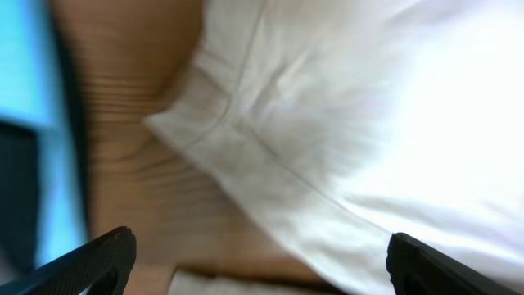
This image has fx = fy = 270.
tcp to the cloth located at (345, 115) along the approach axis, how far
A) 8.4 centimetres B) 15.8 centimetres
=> A
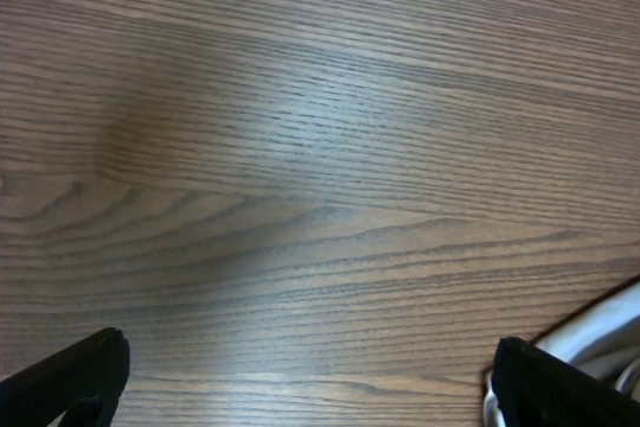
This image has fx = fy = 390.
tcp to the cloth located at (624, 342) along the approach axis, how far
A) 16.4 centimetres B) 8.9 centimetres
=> A
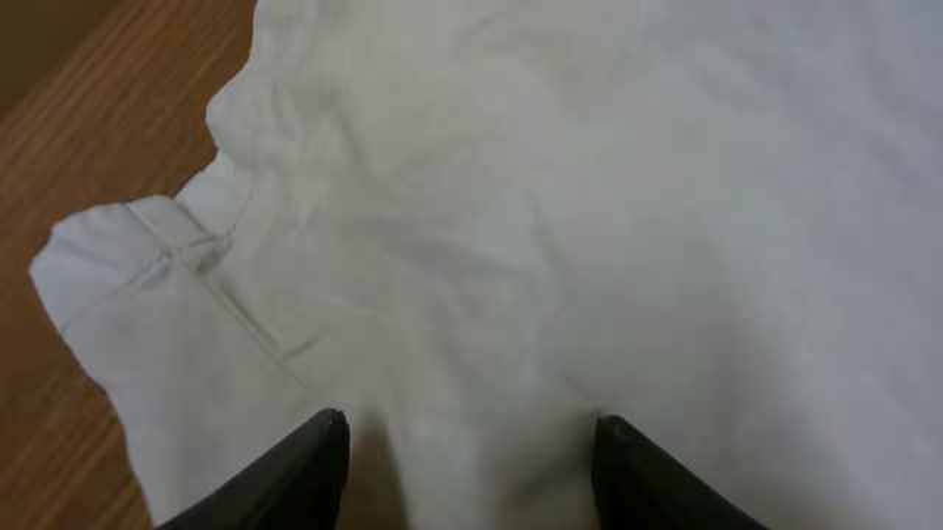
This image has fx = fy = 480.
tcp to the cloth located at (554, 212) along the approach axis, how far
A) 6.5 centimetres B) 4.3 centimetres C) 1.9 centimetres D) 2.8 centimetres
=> B
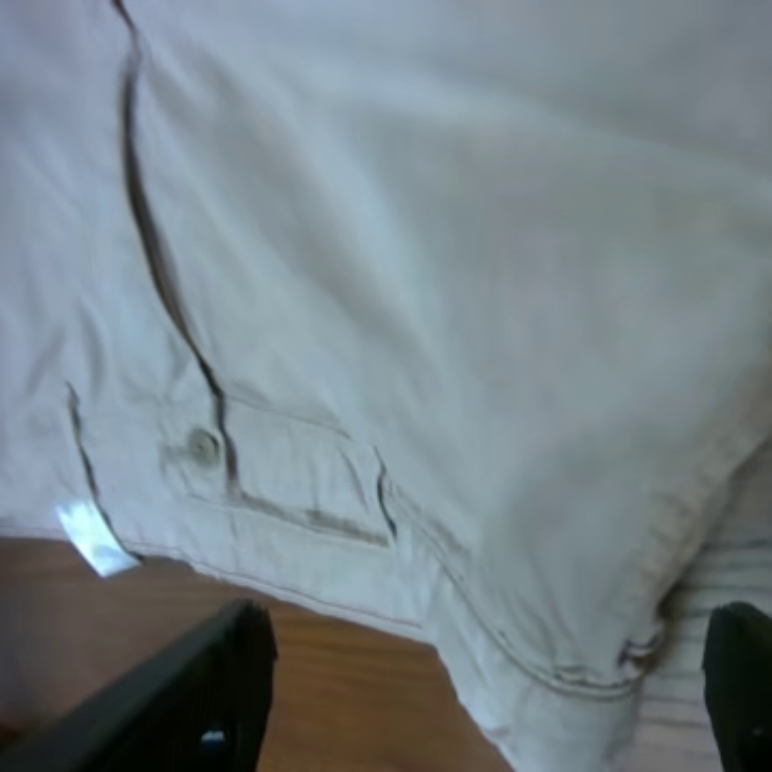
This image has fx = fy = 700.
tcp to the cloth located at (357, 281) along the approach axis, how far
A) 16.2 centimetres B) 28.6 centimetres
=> A
